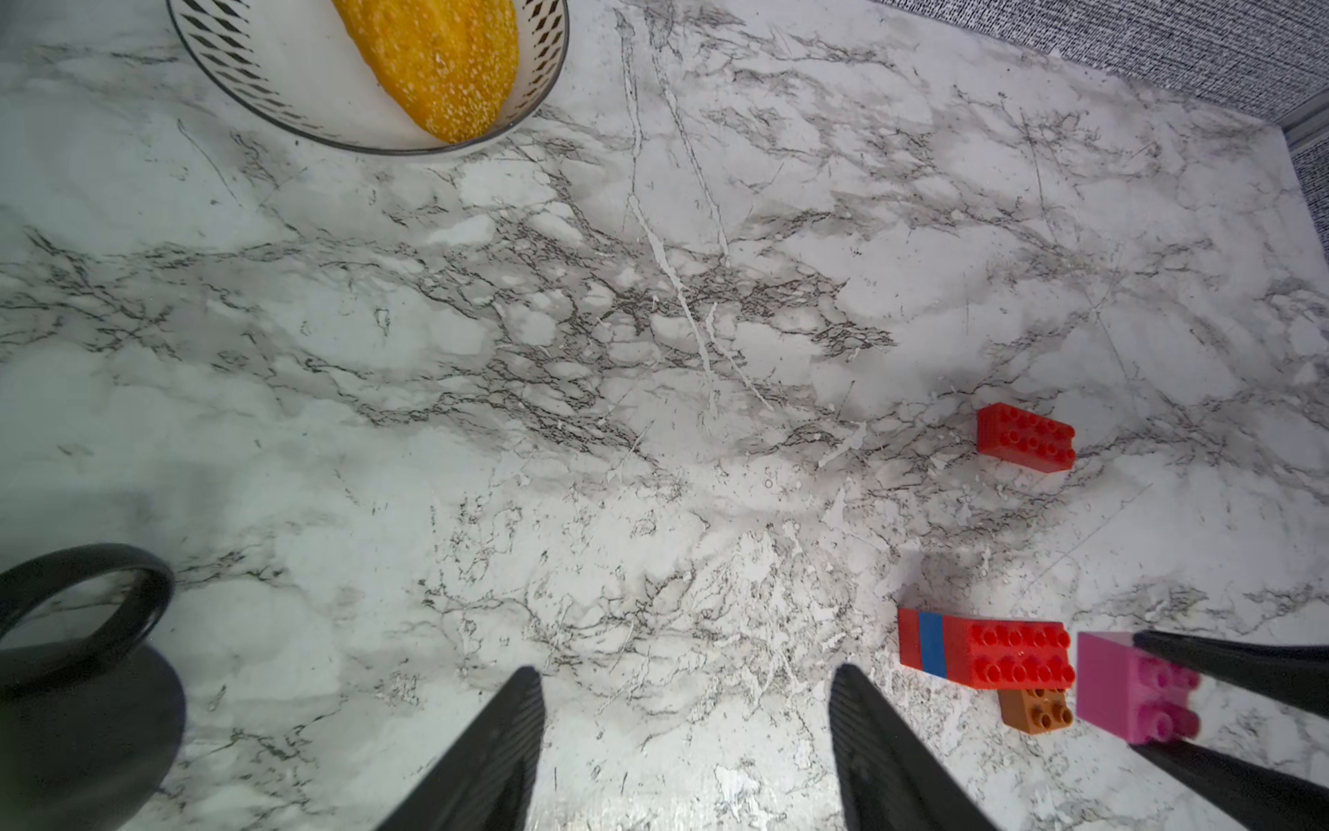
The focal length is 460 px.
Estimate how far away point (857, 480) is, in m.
0.304
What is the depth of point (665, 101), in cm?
33.6
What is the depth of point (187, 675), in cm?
20.7
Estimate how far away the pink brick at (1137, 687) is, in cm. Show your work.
True size ≈ 3.3 cm
Edge pixels: (1137, 744), (1138, 647)
Apparent size = sqrt((1138 - 1137)^2 + (744 - 647)^2) = 97 px
Depth = focal length * true size / apparent size = 460 * 3.3 / 97 = 15.6 cm
